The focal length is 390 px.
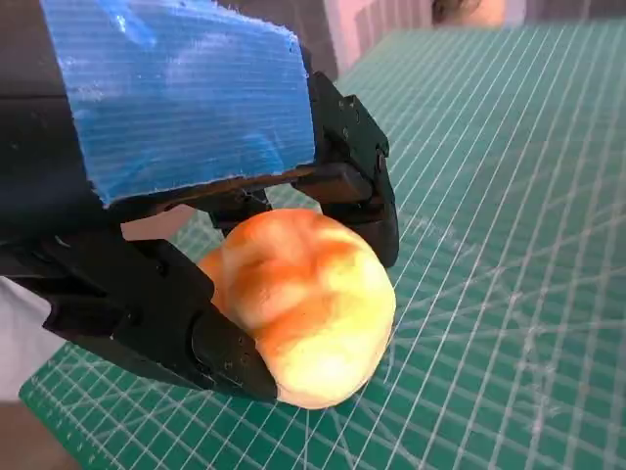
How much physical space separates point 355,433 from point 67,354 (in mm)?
153

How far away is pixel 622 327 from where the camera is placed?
0.139m

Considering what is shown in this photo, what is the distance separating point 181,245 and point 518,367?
188 mm

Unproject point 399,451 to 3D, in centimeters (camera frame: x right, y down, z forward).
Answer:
(3.0, 7.3, 12.9)

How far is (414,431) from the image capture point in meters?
0.133

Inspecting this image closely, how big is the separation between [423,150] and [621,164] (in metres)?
0.101

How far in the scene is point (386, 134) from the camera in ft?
0.865

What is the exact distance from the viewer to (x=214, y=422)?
153mm

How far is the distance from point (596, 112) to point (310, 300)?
8.79 inches

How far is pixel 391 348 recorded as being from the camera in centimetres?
15.6

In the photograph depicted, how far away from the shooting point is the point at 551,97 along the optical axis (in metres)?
0.246

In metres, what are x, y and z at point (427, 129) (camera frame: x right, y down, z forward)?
(0.078, -0.072, 0.256)

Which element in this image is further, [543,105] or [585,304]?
[543,105]

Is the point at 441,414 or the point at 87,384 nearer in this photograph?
the point at 441,414

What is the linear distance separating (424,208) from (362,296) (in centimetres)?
10.7

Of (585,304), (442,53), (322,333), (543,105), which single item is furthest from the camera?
(442,53)

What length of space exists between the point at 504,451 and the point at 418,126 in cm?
20.0

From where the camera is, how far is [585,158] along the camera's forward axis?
201 millimetres

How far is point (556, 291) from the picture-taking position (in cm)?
15.5

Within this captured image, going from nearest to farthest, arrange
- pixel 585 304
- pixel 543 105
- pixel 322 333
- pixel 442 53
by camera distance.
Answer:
pixel 322 333 → pixel 585 304 → pixel 543 105 → pixel 442 53

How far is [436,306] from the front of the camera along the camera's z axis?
6.44 inches

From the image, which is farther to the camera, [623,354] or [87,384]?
[87,384]

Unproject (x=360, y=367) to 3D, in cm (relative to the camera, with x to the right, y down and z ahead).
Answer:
(1.5, 4.0, 11.7)
